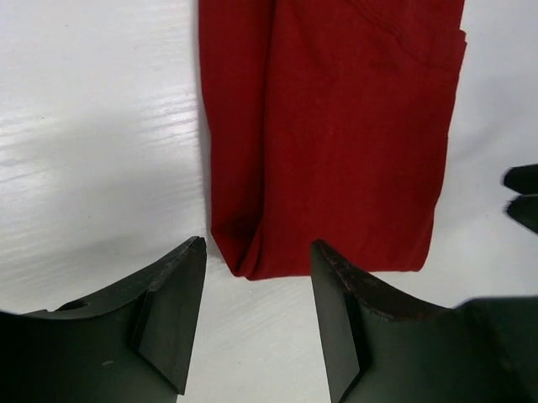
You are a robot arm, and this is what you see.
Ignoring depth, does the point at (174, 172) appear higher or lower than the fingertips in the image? Higher
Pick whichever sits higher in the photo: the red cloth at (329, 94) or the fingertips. The red cloth at (329, 94)
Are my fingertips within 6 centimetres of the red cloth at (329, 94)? Nope
